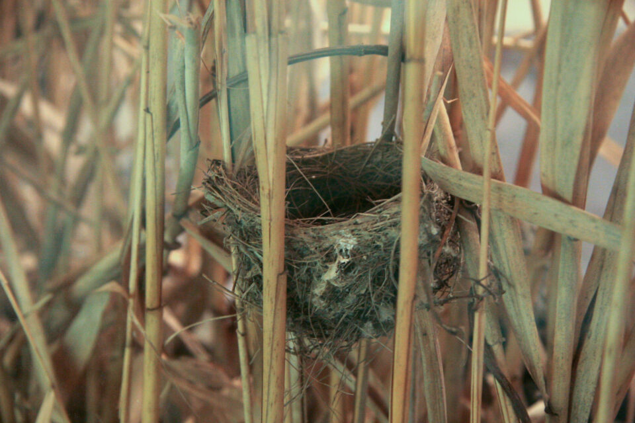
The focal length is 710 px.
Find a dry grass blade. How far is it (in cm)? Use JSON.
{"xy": [526, 205], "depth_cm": 27.6}
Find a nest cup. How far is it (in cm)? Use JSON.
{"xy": [335, 238], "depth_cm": 29.6}
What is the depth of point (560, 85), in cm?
26.8
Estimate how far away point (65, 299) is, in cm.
43.2
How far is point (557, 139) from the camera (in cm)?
27.5
